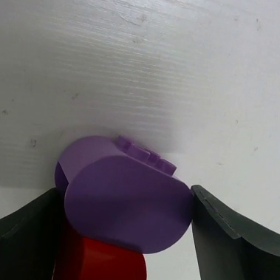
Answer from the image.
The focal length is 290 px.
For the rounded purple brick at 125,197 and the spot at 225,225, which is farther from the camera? rounded purple brick at 125,197
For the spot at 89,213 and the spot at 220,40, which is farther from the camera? spot at 220,40
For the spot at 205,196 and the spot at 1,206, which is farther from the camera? spot at 1,206
